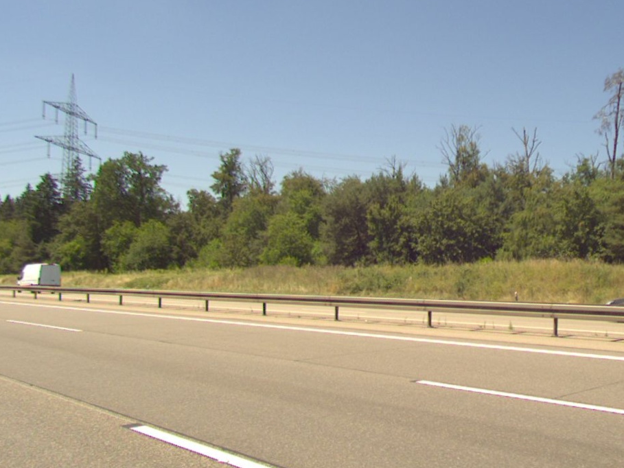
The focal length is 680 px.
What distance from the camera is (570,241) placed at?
57341mm

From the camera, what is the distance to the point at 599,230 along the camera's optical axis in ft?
176

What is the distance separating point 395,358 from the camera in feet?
36.5

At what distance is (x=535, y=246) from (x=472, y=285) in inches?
593

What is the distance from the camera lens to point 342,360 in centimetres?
1123

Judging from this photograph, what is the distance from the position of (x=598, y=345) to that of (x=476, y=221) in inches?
2207

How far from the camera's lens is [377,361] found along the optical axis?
1094 centimetres

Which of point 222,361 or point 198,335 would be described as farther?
point 198,335

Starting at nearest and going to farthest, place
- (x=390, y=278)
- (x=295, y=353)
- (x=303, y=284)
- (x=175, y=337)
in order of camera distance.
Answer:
(x=295, y=353) < (x=175, y=337) < (x=390, y=278) < (x=303, y=284)

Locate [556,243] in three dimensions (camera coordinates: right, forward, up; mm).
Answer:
(21106, 56752, -753)

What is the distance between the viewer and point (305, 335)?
615 inches

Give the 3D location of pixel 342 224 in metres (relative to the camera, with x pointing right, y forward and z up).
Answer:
(3.60, 78.24, 1.11)

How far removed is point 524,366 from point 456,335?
489 cm

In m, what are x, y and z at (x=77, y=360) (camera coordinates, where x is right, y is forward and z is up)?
(-3.86, 12.28, -2.08)

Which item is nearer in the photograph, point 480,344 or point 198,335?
point 480,344

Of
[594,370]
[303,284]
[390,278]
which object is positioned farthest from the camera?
[303,284]

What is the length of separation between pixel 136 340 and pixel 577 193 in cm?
4804

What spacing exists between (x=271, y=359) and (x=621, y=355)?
589 centimetres

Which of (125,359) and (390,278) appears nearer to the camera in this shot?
(125,359)

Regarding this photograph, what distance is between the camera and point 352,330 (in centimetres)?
1696

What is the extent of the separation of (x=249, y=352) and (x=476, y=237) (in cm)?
5770

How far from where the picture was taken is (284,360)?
1147 cm

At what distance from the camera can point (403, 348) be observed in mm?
12797
